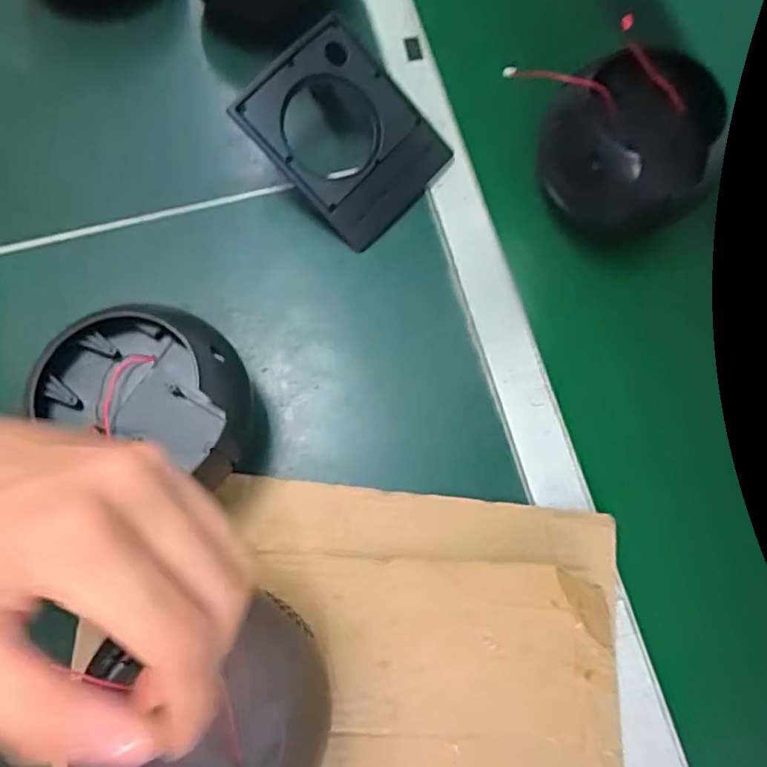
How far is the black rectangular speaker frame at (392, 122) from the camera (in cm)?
46.2
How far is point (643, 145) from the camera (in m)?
0.398
